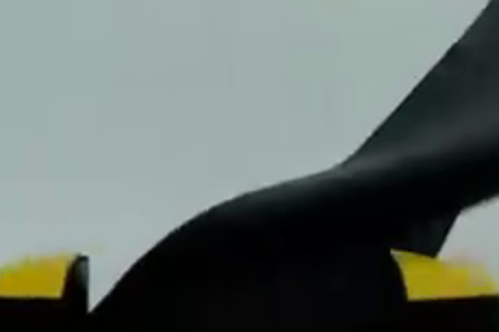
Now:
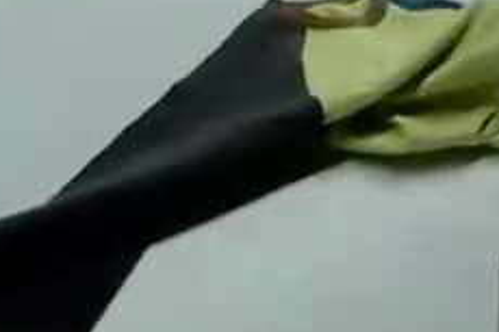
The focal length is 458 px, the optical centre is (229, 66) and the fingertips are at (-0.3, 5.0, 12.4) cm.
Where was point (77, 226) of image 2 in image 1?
[384, 192]
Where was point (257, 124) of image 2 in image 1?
out of view
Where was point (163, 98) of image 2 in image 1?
[444, 58]
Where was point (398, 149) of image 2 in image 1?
out of view
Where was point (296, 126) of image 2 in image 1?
out of view
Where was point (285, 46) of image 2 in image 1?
out of view
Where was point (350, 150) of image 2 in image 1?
out of view
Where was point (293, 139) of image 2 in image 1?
out of view
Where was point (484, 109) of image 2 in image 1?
out of view
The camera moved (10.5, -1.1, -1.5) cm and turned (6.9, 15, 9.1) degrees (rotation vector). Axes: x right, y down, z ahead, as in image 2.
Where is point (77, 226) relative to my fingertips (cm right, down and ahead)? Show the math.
In image 1: (384, 192)
Lens distortion: too large to triangulate
Estimated depth ~ 19.3 cm
Right of the camera ~ -7.0 cm
Down from the camera ~ 7.4 cm
Offset = (right, down, depth) - fingertips = (-7.0, 7.4, 19.3) - (-0.3, 5.0, 12.4) = (-6.7, 2.4, 6.9) cm
Would closing now pinch that exact spot? no
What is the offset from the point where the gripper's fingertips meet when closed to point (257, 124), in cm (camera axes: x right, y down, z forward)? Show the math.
In image 1: out of view, so can't triangulate
Estimated depth ~ 24.9 cm
Right of the camera = (x - centre x) * depth / focal length = (257 - 229) * 24.9 / 458 = 1.5 cm
Down from the camera = (y - centre y) * depth / focal length = (124 - 66) * 24.9 / 458 = 3.2 cm
Offset = (right, down, depth) - fingertips = (1.5, 3.2, 24.9) - (-0.3, 5.0, 12.4) = (1.8, -1.8, 12.5) cm
Would closing now pinch that exact spot? no
